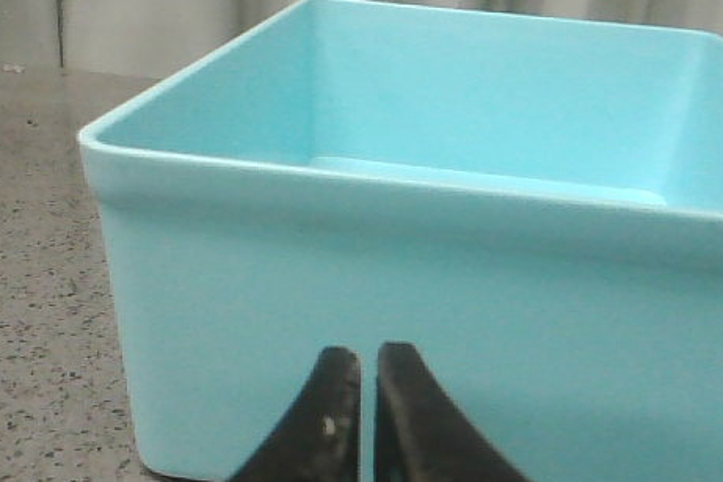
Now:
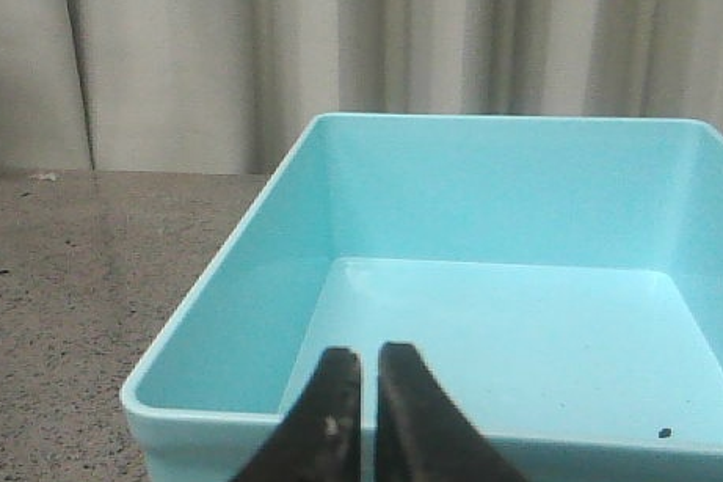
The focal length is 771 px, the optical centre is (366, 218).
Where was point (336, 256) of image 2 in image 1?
[316, 154]
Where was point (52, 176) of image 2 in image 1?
[17, 68]
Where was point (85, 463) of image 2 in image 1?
[31, 303]
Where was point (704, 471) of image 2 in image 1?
out of view
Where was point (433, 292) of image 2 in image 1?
hidden
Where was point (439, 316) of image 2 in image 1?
hidden
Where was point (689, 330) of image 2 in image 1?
hidden
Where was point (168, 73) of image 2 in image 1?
out of view
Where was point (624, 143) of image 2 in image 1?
[628, 50]
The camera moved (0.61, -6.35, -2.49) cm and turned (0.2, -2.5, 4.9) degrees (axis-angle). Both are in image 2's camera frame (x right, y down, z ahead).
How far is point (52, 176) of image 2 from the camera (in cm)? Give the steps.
Same point in image 1: (17, 68)
Lens distortion: small
Corrected for the turn = (17, 68) rotated by (-0.2, 2.5, -4.9) degrees = (46, 102)
Disparity in y = 102 - 176 = -74 px
Pixels from centre = 102 - 218 = -116 px
Depth = (focal length * move down - pixels from centre * move ahead) / disparity = (771 * (-6.35) - (-116) * (-2.49)) / (-74) = (-4895.85 - 288.84) / (-74) = -5184.69 / (-74) = 70.1 cm
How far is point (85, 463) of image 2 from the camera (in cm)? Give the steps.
Same point in image 1: (31, 303)
Lens distortion: small
Corrected for the turn = (31, 303) rotated by (-0.2, 2.5, -4.9) degrees = (78, 331)
Disparity in y = 331 - 463 = -132 px
Pixels from centre = 331 - 218 = 113 px
Depth = (focal length * move down - pixels from centre * move ahead) / disparity = (771 * (-6.35) - 113 * (-2.49)) / (-132) = (-4895.85 - (-281.37)) / (-132) = -4614.48 / (-132) = 35.0 cm
